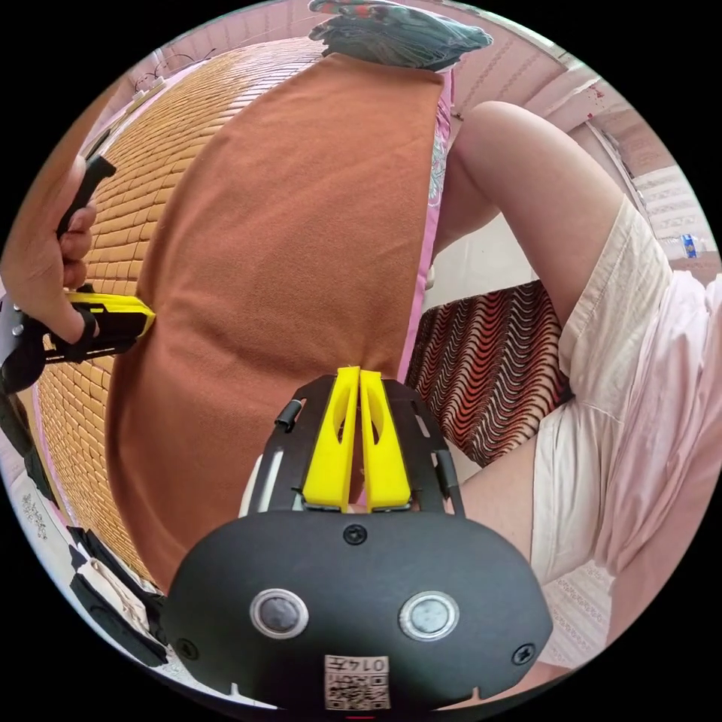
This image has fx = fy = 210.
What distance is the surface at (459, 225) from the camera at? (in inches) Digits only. 13.4
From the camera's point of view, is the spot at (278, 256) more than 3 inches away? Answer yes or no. Yes
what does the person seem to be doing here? folding or spreading out cloth
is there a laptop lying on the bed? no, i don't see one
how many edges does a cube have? twelve
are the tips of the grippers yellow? yes, the gripper tips are bright yellow.
